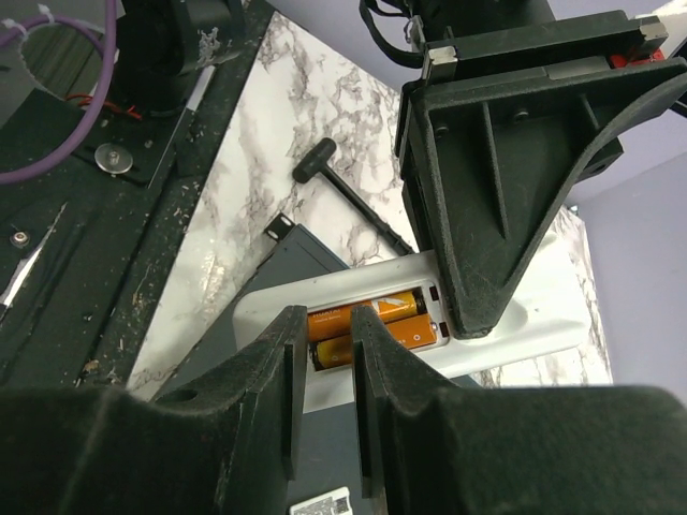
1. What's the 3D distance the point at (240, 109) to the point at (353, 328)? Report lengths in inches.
16.6
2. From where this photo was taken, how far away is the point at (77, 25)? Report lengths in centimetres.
39.7
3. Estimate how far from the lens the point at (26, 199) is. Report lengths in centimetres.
32.4
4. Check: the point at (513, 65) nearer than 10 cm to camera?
No.
